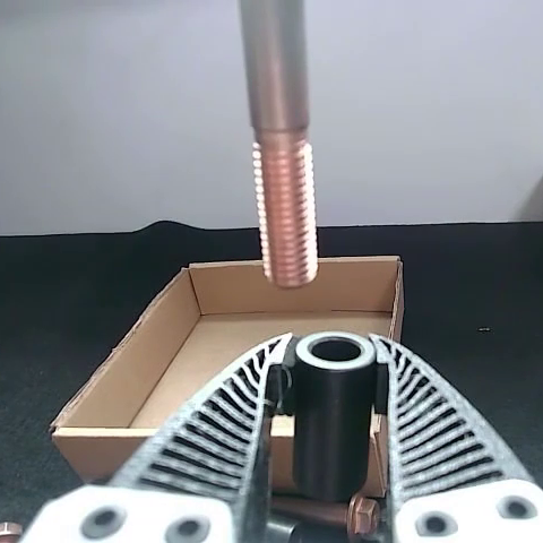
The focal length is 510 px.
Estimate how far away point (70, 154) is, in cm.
51.2
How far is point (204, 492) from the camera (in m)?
0.08
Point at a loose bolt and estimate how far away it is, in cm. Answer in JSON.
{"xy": [326, 516], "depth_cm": 23.1}
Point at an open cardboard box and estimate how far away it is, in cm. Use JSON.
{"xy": [101, 451], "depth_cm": 25.4}
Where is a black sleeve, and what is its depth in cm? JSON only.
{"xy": [330, 424], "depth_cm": 11.8}
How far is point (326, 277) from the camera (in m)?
0.37
